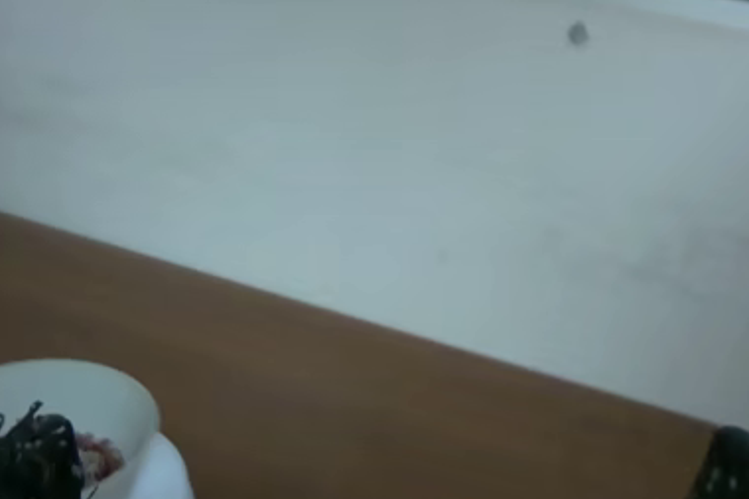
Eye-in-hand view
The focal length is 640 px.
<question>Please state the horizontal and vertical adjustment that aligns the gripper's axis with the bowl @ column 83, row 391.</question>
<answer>To center the bowl @ column 83, row 391 on the tool axis, the gripper moves 189 mm to the left and 181 mm down.</answer>
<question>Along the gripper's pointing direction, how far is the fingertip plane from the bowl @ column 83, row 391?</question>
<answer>I'd say 232 mm.</answer>
